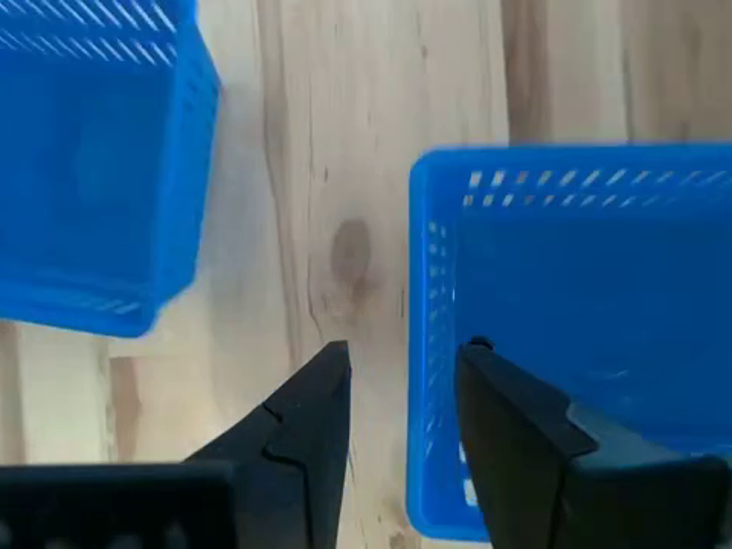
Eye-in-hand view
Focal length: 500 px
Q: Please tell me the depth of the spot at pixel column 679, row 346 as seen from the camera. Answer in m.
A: about 0.191 metres
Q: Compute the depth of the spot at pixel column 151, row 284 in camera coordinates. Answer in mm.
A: about 154 millimetres
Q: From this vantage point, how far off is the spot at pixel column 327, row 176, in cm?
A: about 20.2 centimetres
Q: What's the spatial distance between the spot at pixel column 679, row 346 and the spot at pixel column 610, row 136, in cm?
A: about 8.5 centimetres
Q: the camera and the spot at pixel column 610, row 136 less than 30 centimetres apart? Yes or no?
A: yes
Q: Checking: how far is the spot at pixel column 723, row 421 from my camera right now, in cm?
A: about 19.0 centimetres
